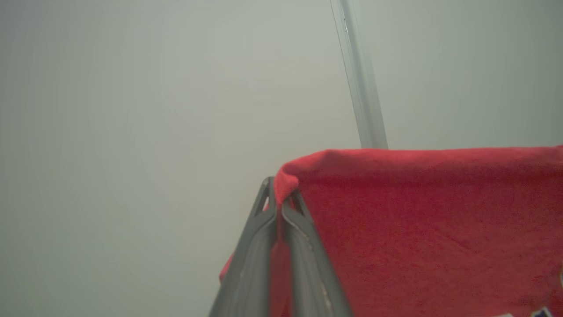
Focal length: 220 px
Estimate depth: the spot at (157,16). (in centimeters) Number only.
37.9
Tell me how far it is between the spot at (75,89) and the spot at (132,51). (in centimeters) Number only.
12.0
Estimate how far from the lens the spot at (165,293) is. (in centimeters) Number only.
39.8
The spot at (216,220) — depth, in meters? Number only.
0.411
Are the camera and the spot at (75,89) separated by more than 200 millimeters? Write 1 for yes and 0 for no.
1
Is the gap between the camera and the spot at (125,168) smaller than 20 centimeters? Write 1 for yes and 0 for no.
0
